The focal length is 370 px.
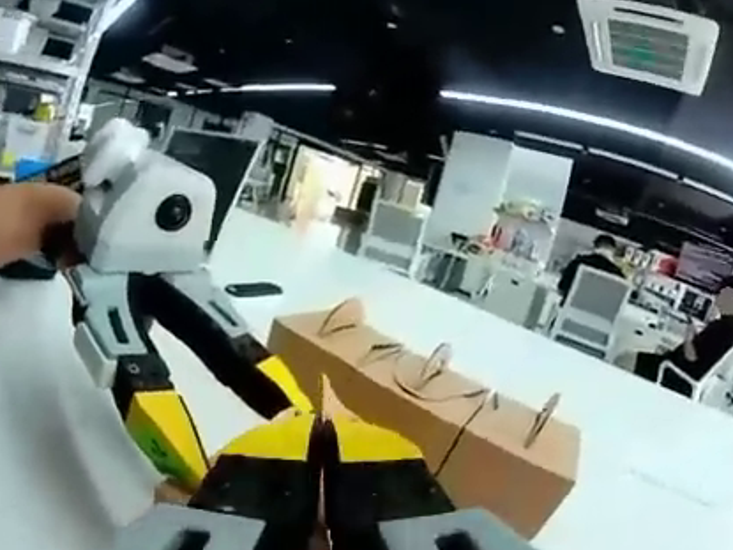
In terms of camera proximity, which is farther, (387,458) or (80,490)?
(80,490)

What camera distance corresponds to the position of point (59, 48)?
76.61 inches

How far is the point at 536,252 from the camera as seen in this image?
11.753ft

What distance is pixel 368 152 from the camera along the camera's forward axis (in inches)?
193.51

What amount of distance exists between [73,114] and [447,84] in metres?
3.669

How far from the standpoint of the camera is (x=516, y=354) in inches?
28.93

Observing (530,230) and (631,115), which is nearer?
(631,115)

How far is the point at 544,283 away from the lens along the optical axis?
2923mm

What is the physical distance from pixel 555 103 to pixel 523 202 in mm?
1134

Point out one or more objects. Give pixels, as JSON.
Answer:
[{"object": "white table", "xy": [16, 453]}]

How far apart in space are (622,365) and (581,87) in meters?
2.366

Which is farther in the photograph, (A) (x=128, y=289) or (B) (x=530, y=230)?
(B) (x=530, y=230)

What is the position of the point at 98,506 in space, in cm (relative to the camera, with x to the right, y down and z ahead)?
(-15.1, 14.5, 14.6)

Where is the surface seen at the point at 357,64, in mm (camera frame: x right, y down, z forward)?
(-49, -2426, 3845)

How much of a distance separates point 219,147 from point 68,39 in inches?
120.12

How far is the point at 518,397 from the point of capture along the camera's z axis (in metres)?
0.520

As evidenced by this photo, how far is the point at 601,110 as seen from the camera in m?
2.898

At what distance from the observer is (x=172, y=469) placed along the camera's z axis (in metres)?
0.128
